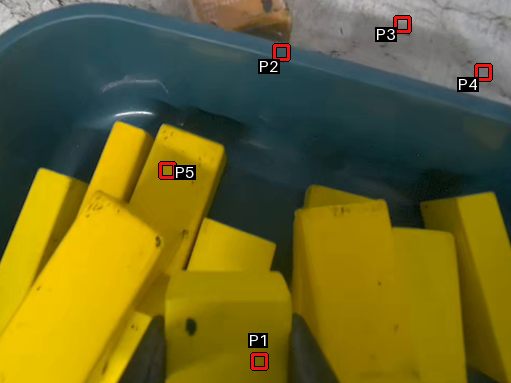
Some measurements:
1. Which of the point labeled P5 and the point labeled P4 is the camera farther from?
The point labeled P4.
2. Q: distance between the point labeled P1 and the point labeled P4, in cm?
Roughly 18.1 centimetres.
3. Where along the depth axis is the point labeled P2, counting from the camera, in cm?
Roughly 11.5 centimetres.
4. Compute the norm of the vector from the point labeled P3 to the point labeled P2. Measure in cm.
Roughly 11.1 centimetres.
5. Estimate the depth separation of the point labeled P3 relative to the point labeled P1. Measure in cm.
Roughly 10.5 centimetres.
